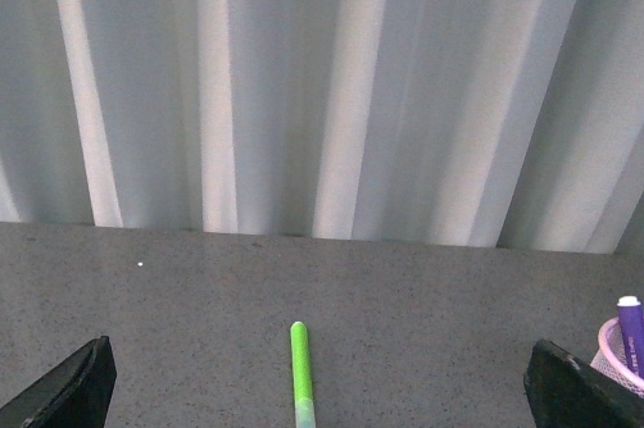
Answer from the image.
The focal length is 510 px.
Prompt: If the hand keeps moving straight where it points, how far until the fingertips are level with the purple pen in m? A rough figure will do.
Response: 0.23 metres

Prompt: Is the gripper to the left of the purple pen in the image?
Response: Yes

